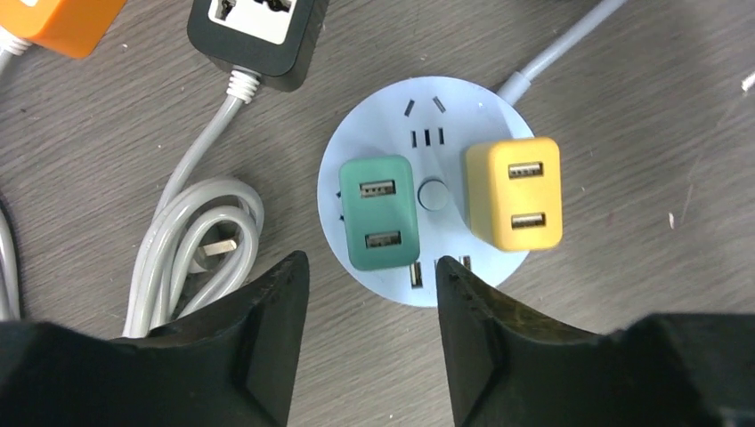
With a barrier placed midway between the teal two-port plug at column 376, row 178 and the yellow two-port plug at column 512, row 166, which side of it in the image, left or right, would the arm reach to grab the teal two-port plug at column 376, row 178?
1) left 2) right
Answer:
1
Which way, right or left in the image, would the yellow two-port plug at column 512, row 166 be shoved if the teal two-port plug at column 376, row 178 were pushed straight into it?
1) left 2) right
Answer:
2
